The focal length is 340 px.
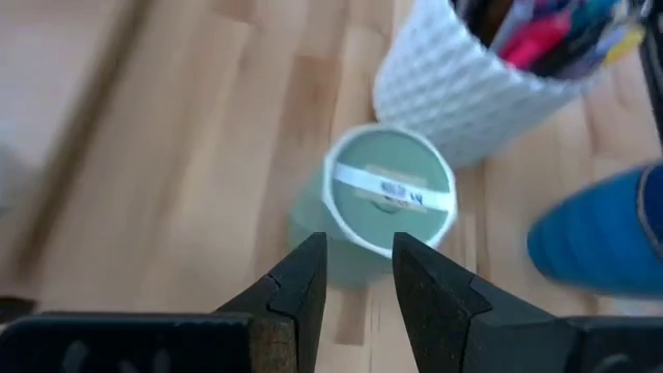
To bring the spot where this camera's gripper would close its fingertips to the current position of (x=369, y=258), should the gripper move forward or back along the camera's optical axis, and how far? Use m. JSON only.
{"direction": "forward", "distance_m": 0.051}

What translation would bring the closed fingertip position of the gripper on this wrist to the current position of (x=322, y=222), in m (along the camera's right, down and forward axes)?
(-0.016, -0.003, 0.054)

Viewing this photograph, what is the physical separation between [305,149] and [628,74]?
40.6 cm

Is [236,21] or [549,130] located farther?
[549,130]

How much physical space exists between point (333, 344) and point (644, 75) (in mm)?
478

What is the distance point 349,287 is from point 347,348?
4.0 cm

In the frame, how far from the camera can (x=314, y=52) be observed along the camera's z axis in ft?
0.996

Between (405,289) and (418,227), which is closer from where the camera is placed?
(405,289)

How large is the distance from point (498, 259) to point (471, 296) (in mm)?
241

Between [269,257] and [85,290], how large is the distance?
11.4cm

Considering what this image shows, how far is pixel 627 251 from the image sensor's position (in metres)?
0.198

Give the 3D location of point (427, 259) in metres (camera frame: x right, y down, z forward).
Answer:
(0.023, 0.017, 0.083)

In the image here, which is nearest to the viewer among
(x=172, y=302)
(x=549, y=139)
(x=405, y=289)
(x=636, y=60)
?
(x=405, y=289)

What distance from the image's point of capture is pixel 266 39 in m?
0.297

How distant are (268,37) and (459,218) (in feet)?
0.750

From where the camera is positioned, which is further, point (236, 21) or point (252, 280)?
point (236, 21)

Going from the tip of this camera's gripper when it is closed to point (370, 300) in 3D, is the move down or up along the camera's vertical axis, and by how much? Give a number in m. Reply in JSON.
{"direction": "down", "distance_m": 0.062}

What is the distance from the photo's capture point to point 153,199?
232 mm

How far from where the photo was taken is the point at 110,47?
224 mm

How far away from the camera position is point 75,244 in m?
0.213

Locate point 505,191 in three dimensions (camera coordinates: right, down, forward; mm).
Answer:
(154, 1, 299)

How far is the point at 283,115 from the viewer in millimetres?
276

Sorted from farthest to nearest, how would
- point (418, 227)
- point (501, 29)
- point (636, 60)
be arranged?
point (636, 60) → point (501, 29) → point (418, 227)

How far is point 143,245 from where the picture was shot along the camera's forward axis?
0.726 ft

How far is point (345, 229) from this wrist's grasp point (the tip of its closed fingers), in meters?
0.044

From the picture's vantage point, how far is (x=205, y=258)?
227 mm

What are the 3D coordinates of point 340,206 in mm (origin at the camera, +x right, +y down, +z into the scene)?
(3, 8, 160)
